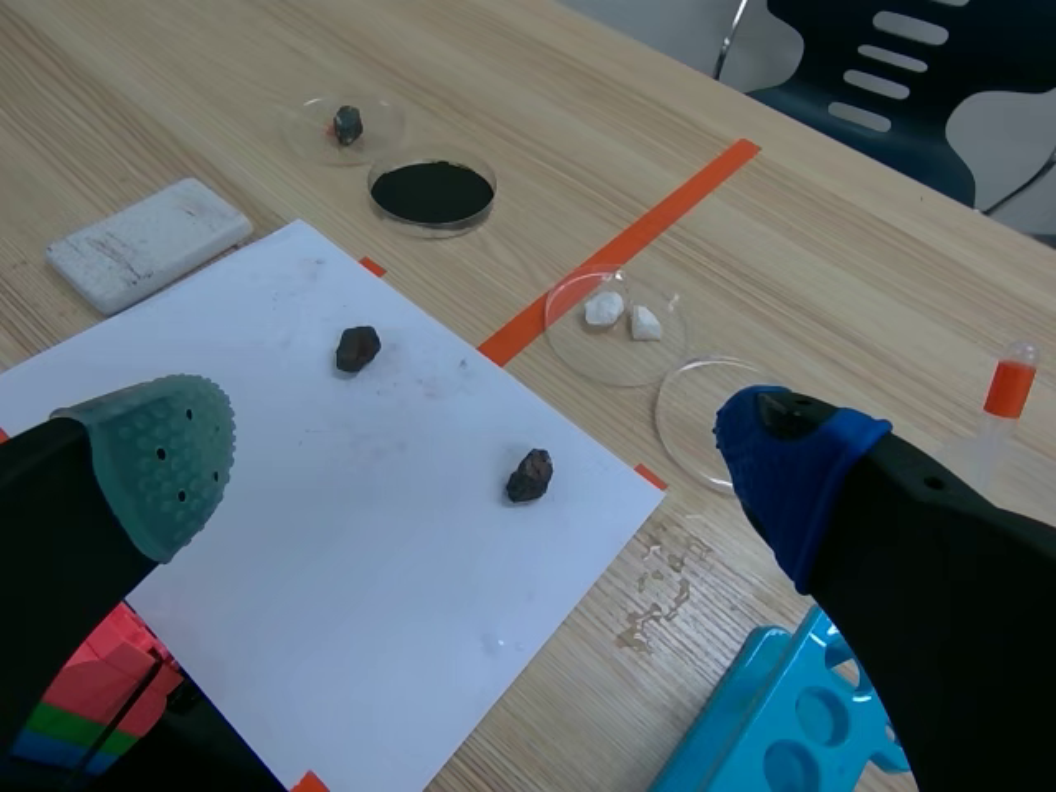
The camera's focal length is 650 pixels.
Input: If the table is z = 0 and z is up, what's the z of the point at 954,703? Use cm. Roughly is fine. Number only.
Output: 23
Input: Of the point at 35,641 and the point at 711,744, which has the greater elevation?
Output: point at 35,641
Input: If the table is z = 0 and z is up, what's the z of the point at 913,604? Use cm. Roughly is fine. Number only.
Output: 23
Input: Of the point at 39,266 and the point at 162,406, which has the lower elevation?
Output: point at 39,266
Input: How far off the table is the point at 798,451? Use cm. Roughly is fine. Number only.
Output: 22
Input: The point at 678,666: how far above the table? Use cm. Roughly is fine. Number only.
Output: 0
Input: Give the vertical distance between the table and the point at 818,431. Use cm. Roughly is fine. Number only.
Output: 23
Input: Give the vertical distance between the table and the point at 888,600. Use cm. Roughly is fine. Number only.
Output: 23
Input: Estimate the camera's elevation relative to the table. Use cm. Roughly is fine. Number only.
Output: 30
